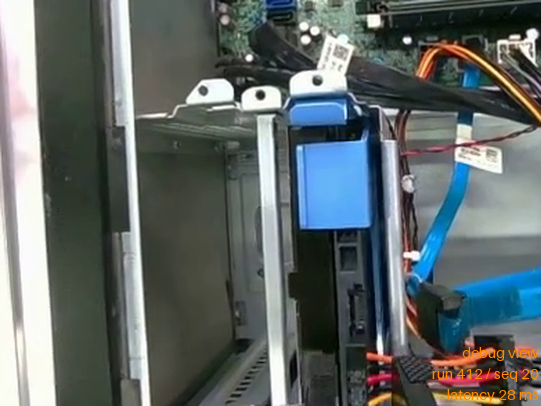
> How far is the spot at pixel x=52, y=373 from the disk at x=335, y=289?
8.8 cm.
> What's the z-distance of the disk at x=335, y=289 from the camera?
17.3 cm.
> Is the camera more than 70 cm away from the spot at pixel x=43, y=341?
No.
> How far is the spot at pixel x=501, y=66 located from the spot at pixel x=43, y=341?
32.6 cm.
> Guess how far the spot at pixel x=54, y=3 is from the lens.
16.5 cm.
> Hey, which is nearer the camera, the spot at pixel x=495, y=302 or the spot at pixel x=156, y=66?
The spot at pixel x=495, y=302.
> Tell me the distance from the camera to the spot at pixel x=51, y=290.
17.1 cm.
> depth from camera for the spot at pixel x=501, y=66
25.5 cm.
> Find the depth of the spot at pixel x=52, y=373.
17.3 cm.
